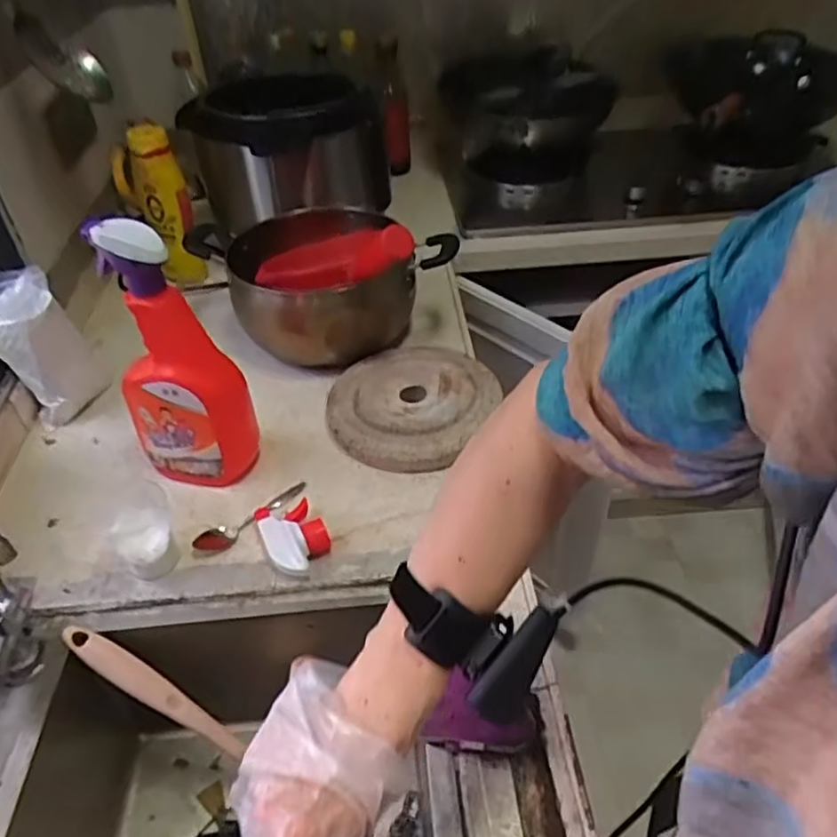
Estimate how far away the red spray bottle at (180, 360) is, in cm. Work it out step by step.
Edges: (128, 217), (218, 487)
Real size across the line of sight ≈ 28.5 cm
Size in pixels = sqrt((218 - 128)^2 + (487 - 217)^2) = 285 px
Focal length ≈ 680 px
Distance = focal length * real size / size in pixels = 680 * 28.5 / 285 = 68.0 cm
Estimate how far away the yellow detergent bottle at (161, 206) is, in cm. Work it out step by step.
Edges: (128, 125), (193, 285)
Real size across the line of sight ≈ 27.0 cm
Size in pixels = sqrt((193 - 128)^2 + (285 - 125)^2) = 173 px
Distance = focal length * real size / size in pixels = 680 * 27.0 / 173 = 106.1 cm
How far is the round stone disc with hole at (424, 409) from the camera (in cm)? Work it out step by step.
Edges: (326, 400), (501, 400)
Real size across the line of sight ≈ 21.5 cm
Size in pixels = 501 - 326 = 175 px
Distance = focal length * real size / size in pixels = 680 * 21.5 / 175 = 83.5 cm
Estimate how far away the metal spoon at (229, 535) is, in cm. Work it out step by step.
Edges: (192, 546), (305, 487)
Real size across the line of sight ≈ 13.3 cm
Size in pixels = sqrt((305 - 192)^2 + (546 - 487)^2) = 127 px
Distance = focal length * real size / size in pixels = 680 * 13.3 / 127 = 71.2 cm
